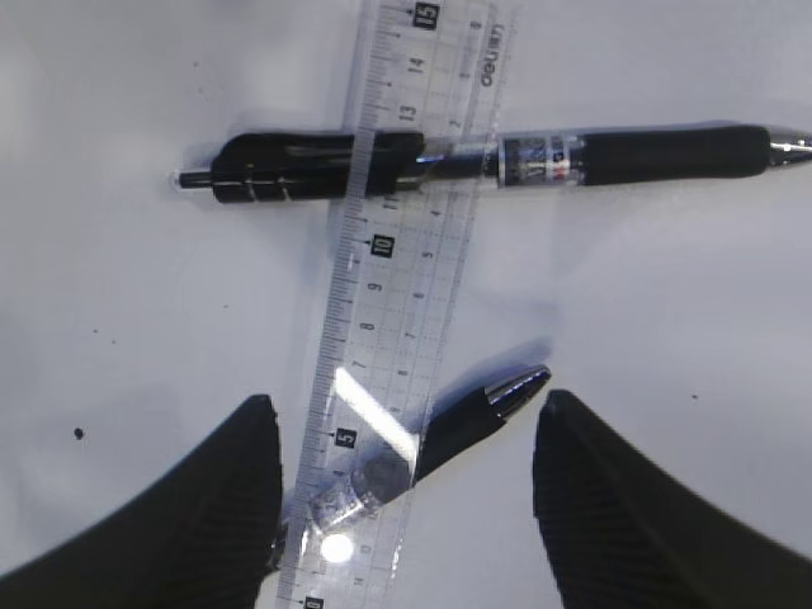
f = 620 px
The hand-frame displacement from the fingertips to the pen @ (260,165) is 3.1 centimetres to the left, 3.8 centimetres up and 4.1 centimetres forward.
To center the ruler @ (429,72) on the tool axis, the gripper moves 0.7 centimetres to the right and 5.8 centimetres up.
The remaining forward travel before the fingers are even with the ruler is 4.4 centimetres.
